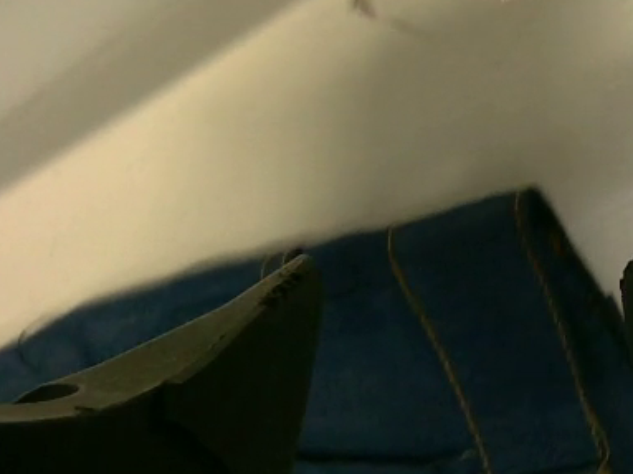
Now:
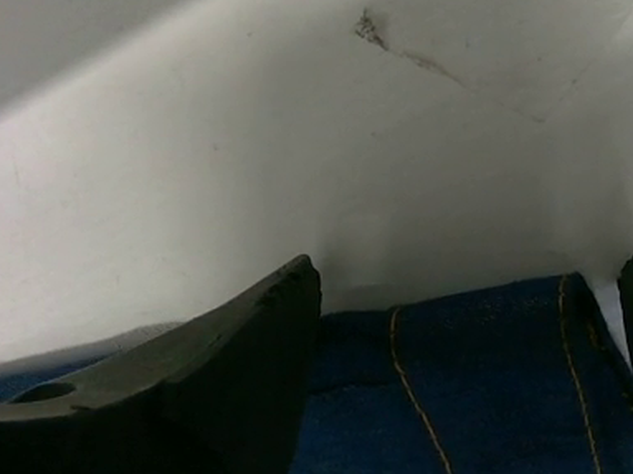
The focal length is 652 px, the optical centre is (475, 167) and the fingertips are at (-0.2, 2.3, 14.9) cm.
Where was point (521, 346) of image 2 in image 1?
[496, 252]
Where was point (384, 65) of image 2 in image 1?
[373, 28]
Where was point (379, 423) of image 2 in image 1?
[388, 324]
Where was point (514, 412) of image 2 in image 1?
[496, 311]
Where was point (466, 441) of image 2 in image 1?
[460, 339]
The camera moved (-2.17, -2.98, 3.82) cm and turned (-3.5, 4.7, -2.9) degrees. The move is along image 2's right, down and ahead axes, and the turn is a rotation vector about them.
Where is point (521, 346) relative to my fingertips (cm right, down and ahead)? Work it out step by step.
Same point in image 1: (496, 252)
Lens distortion: small
Without the rotation = (496, 252) rotated by (3.5, -4.7, 2.9) degrees = (439, 211)
Shift in y = 211 − 346 = -135 px
Pixels from centre = 211 − 167 = 44 px
Depth = (focal length × move down − pixels from centre × move ahead) / shift = (652 × (-2.98) − 44 × 3.82) / (-135) = (-1942.96 − 168.08) / (-135) = -2111.04 / (-135) = 15.6 cm
Right of the camera = (x − centre x) × depth / focal length = (521 − 475) × 15.6 / 652 = 1.1 cm
Down from the camera = (y − centre y) × depth / focal length = (346 − 167) × 15.6 / 652 = 4.3 cm
Offset = (right, down, depth) − fingertips = (1.1, 4.3, 15.6) − (-0.2, 2.3, 14.9) = (1.3, 2.0, 0.7) cm
Between the fingers? no
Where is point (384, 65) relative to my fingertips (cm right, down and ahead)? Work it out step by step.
Same point in image 1: (373, 28)
Lens distortion: small
Without the rotation = (373, 28) rotated by (3.5, -4.7, 2.9) degrees = (324, -23)
Shift in y = -23 − 65 = -88 px
Pixels from centre = -23 − 167 = -190 px
Depth = (focal length × move down − pixels from centre × move ahead) / shift = (652 × (-2.98) − (-190) × 3.82) / (-88) = (-1942.96 − (-725.8)) / (-88) = -1217.16 / (-88) = 13.8 cm
Right of the camera = (x − centre x) × depth / focal length = (384 − 475) × 13.8 / 652 = -1.9 cm
Down from the camera = (y − centre y) × depth / focal length = (65 − 167) × 13.8 / 652 = -2.2 cm
Offset = (right, down, depth) − fingertips = (-1.9, -2.2, 13.8) − (-0.2, 2.3, 14.9) = (-1.7, -4.5, -1.1) cm
Between the fingers? no
